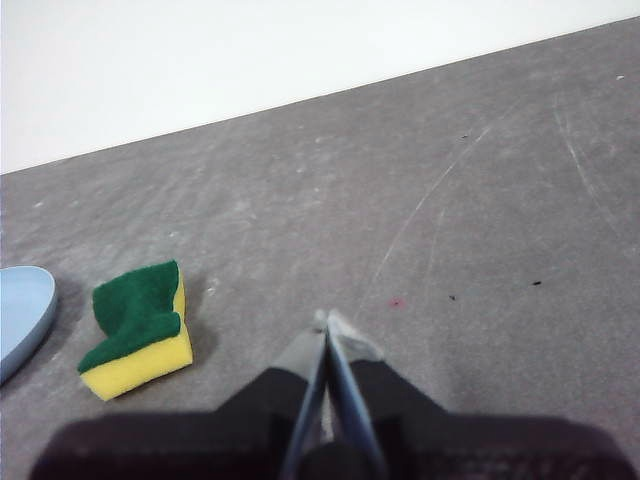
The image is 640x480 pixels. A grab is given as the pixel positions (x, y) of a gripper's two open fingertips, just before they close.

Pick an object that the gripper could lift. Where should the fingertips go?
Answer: [[94, 335], [191, 314]]

